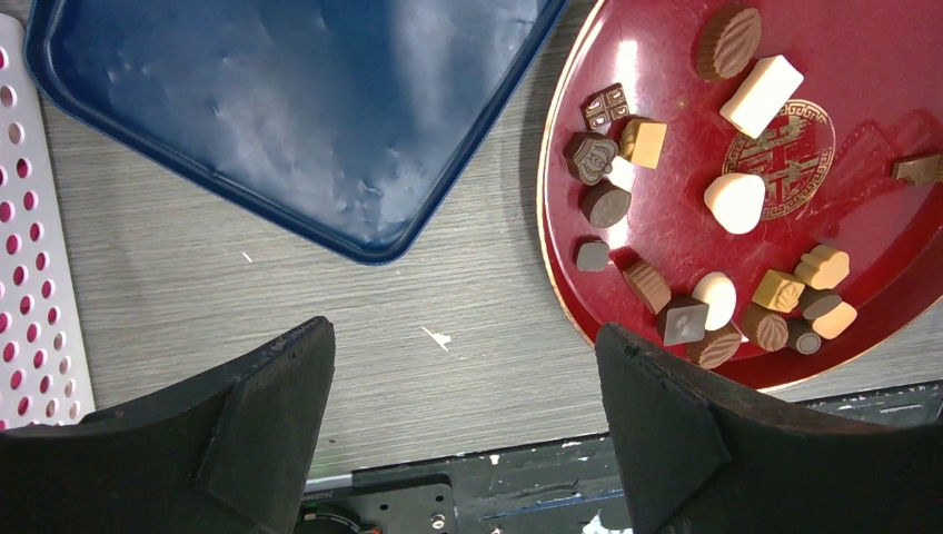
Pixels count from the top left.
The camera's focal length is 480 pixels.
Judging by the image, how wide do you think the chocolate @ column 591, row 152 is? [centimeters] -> 2.6 cm.
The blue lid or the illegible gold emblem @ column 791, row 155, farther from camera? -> The illegible gold emblem.
